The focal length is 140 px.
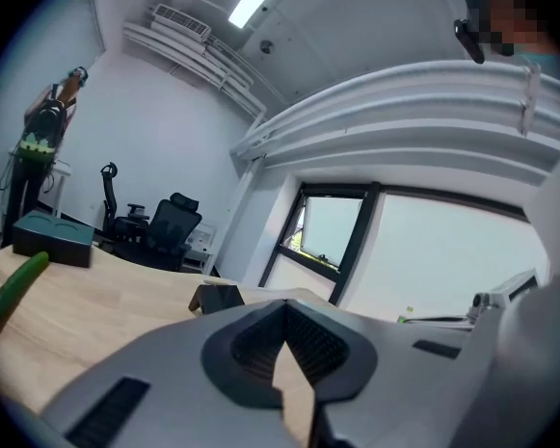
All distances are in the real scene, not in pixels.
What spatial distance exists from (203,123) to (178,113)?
401mm

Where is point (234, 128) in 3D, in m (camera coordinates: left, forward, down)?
(0.740, 2.100, -1.565)

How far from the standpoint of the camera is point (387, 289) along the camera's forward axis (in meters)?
0.851

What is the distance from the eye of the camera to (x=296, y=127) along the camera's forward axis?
3.998 feet

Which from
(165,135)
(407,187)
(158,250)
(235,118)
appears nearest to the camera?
(407,187)

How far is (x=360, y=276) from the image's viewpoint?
1023mm

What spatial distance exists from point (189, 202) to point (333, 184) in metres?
1.596

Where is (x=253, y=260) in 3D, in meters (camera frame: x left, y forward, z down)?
(0.296, 1.546, 0.400)

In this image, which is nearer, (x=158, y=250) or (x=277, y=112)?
(x=158, y=250)

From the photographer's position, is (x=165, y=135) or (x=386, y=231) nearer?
(x=386, y=231)

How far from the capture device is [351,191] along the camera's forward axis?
126.8 cm

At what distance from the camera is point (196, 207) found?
4.951 ft

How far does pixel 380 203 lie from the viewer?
1063 mm

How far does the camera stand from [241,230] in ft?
6.428

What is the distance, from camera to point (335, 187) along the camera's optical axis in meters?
1.415

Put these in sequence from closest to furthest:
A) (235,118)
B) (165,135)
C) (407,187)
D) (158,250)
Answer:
1. (407,187)
2. (158,250)
3. (165,135)
4. (235,118)

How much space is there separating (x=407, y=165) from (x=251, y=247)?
5.278 feet

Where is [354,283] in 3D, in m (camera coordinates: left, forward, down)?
(-0.589, 1.024, 0.473)

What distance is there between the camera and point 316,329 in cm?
6.8

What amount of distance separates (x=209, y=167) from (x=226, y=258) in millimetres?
1391

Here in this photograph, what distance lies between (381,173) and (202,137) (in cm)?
229.3

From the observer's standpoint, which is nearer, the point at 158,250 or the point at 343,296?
the point at 343,296

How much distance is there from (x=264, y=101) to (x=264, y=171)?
49.56 inches
